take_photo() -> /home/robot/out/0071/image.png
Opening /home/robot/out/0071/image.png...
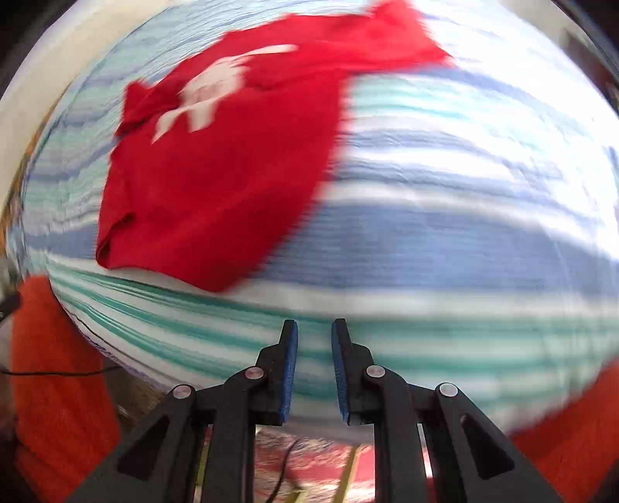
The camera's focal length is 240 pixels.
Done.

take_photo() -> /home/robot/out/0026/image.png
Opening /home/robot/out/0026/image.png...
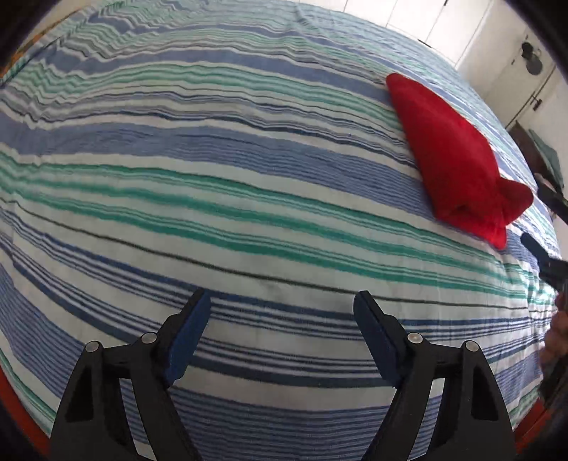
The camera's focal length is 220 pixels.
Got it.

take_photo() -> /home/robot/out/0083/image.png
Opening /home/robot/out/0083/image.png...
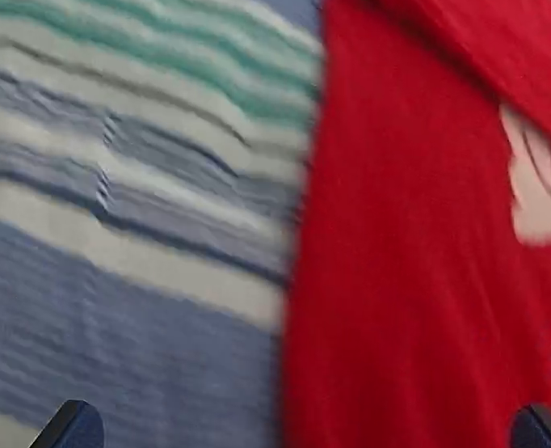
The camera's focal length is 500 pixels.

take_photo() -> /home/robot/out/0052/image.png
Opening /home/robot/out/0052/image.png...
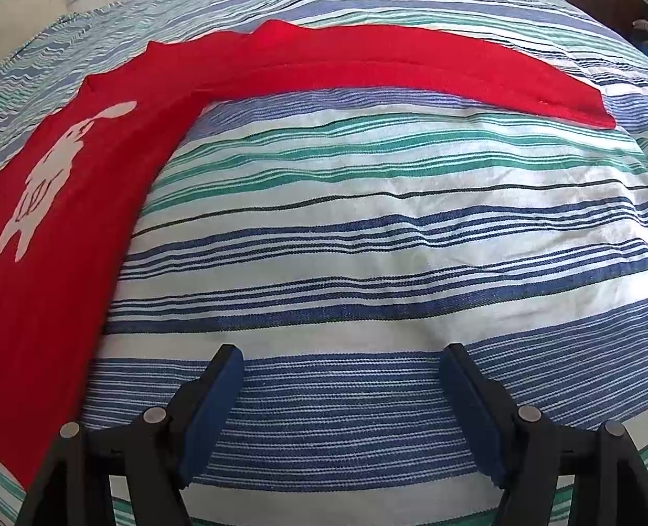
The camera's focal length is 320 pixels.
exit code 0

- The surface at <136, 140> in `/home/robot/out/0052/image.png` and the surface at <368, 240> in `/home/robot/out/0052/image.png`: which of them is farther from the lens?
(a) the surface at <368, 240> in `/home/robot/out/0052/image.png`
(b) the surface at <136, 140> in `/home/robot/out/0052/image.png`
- (b) the surface at <136, 140> in `/home/robot/out/0052/image.png`
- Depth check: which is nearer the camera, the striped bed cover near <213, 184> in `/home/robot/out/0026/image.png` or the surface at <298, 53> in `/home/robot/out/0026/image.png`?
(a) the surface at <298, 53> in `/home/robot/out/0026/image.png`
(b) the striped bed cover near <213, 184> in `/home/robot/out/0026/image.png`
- (b) the striped bed cover near <213, 184> in `/home/robot/out/0026/image.png`
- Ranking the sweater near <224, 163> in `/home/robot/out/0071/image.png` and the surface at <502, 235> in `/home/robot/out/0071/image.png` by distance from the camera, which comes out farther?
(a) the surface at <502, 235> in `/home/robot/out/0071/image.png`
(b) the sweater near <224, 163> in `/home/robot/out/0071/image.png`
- (b) the sweater near <224, 163> in `/home/robot/out/0071/image.png`
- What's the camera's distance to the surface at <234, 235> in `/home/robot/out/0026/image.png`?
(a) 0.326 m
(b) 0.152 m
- (b) 0.152 m
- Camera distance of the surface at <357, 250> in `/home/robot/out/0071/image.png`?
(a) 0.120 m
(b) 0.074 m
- (a) 0.120 m
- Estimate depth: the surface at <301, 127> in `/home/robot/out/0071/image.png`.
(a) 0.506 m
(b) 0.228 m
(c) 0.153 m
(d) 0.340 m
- (c) 0.153 m
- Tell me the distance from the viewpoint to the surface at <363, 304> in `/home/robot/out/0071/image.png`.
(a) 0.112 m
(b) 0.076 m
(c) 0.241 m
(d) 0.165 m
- (a) 0.112 m
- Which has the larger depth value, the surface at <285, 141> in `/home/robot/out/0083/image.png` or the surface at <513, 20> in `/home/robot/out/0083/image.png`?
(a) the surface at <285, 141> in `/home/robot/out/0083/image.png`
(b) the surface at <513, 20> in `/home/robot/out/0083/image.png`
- (b) the surface at <513, 20> in `/home/robot/out/0083/image.png`
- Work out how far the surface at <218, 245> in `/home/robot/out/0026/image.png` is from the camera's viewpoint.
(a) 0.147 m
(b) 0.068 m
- (a) 0.147 m
